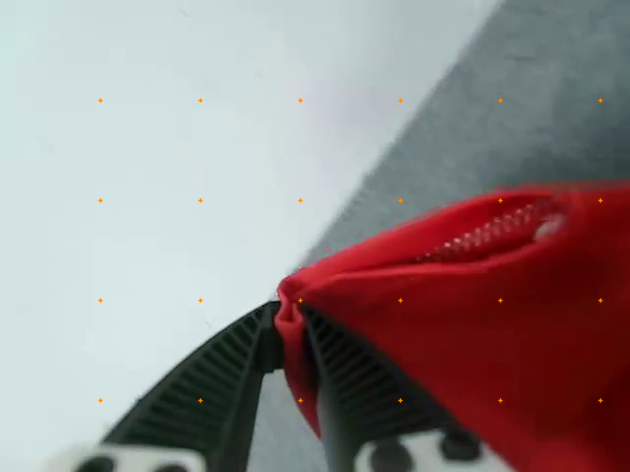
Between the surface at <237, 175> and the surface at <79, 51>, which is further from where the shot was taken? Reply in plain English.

I think the surface at <237, 175>.

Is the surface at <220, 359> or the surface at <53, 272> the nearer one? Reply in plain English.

The surface at <220, 359> sits closer.

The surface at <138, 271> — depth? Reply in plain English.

Roughly 13.6in from the viewpoint.

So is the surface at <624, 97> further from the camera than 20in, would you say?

no

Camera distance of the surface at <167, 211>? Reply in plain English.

12.8in from the camera.

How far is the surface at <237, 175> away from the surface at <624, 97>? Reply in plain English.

Somewhere around 9.6in.

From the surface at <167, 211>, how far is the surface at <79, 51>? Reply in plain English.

4.6in

